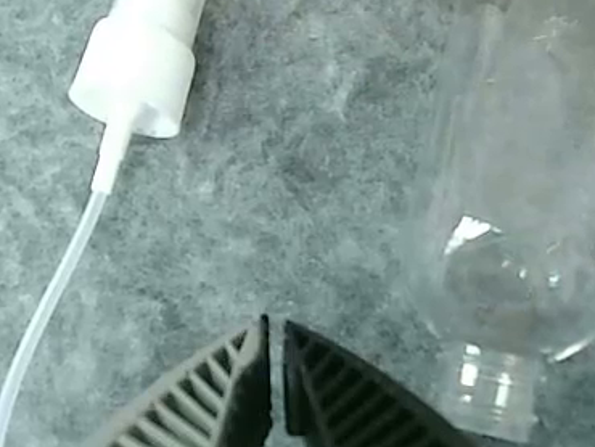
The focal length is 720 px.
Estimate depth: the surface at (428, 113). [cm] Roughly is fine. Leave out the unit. 16
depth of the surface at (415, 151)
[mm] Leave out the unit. 156
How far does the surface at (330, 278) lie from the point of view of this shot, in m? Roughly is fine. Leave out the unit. 0.15
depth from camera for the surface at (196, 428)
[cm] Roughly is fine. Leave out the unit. 10
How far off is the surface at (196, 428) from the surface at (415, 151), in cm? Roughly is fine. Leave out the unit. 8
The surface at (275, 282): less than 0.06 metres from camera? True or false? false
